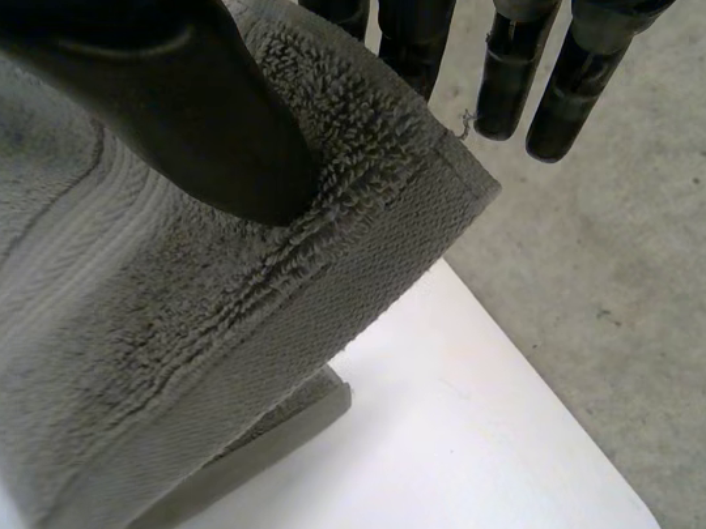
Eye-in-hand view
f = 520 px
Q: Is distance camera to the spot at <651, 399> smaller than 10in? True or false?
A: False
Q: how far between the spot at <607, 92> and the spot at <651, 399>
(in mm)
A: 340mm
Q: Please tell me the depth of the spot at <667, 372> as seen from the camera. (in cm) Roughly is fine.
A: 56cm
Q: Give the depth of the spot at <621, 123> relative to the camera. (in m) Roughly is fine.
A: 0.55m
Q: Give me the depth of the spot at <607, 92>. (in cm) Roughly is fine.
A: 55cm
